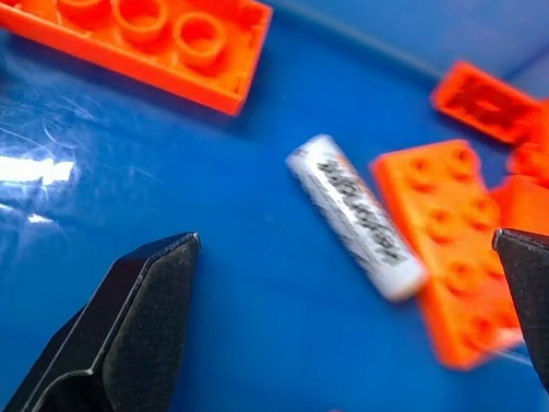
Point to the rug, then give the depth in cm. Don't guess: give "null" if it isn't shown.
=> null
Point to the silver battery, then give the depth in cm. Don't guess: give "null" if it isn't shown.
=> <358, 216>, 10.9 cm
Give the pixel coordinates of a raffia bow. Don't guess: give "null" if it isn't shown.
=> null
